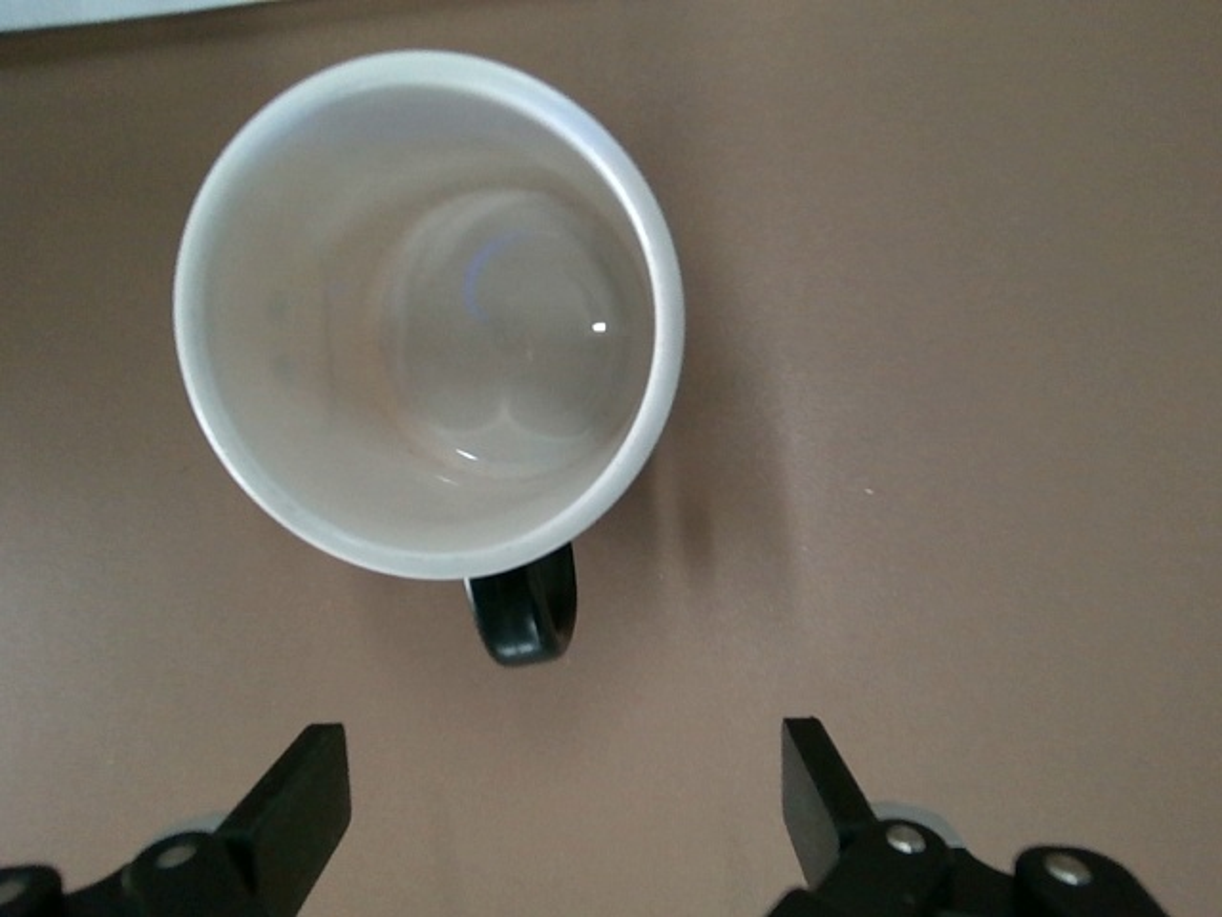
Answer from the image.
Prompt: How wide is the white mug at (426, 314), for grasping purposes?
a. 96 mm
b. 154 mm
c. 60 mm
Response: a.

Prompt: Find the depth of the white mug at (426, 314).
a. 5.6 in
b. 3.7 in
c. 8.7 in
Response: c.

